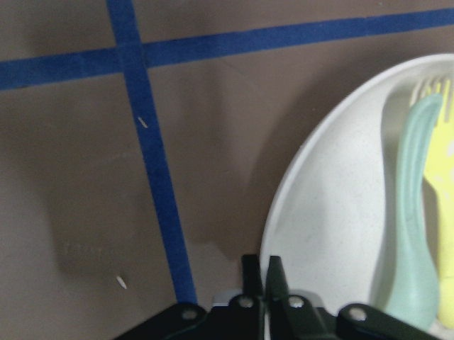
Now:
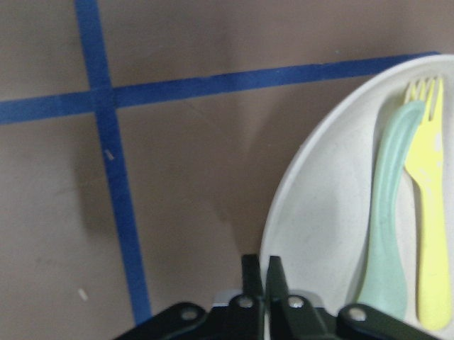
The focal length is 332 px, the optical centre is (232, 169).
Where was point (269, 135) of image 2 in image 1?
[312, 97]
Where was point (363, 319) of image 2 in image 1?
on the gripper
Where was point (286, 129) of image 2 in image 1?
[330, 90]
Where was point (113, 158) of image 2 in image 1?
[146, 126]
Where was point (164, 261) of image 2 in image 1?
[206, 241]
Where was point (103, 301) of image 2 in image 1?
[142, 288]
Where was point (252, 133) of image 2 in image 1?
[295, 95]
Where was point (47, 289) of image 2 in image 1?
[81, 277]
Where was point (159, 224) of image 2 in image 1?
[200, 200]
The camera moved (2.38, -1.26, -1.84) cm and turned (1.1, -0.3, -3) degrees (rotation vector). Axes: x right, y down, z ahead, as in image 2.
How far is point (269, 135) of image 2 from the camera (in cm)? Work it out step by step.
Match in image 1: (312, 97)
Lens distortion: small
With the camera's turn undone = (312, 97) rotated by (-1.1, 0.3, 3) degrees = (317, 108)
Shift in x = 317 − 269 = 48 px
Pixels from centre = 317 − 232 = 85 px
Depth = (focal length × move right − pixels from centre × move ahead) ÷ shift = (332 × 2.38 − 85 × (-1.84)) ÷ 48 = (790.16 − (-156.4)) ÷ 48 = 946.56 ÷ 48 = 19.7 cm
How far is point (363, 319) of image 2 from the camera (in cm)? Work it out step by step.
Match in image 1: it moves with the camera, so can't triangulate
Estimated depth ≈ 9.9 cm
